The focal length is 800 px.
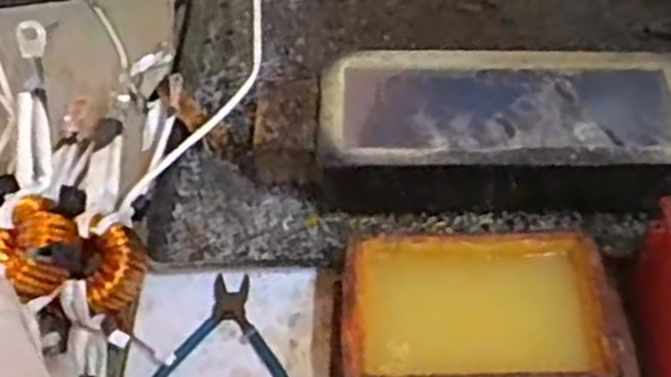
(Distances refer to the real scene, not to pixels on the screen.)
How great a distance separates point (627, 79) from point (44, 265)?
0.53m

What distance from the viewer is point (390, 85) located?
0.73 metres

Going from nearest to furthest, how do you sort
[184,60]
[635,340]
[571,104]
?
1. [635,340]
2. [571,104]
3. [184,60]

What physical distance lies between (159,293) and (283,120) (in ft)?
0.60

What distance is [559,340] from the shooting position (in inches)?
28.40

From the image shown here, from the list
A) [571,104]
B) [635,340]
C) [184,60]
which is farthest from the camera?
[184,60]

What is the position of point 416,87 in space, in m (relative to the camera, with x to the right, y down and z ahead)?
(0.077, -0.095, 0.737)

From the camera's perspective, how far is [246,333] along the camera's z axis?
2.204ft

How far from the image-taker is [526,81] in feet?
2.39

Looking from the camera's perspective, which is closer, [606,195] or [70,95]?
[606,195]

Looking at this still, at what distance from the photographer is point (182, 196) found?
76.9 centimetres

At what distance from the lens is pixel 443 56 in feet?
2.48

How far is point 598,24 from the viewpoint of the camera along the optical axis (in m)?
0.92

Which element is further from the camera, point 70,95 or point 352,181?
point 70,95

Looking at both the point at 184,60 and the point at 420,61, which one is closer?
the point at 420,61

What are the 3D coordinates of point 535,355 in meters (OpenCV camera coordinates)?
(0.190, 0.158, 0.738)

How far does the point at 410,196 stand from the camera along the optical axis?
0.71 m

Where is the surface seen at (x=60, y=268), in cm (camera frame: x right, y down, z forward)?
(-19.8, 5.8, 62.4)

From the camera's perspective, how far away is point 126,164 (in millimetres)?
804

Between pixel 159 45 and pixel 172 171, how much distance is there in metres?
0.13

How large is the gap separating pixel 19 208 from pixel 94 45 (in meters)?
0.31

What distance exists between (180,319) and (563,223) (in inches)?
13.72

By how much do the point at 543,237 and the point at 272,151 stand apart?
0.827ft
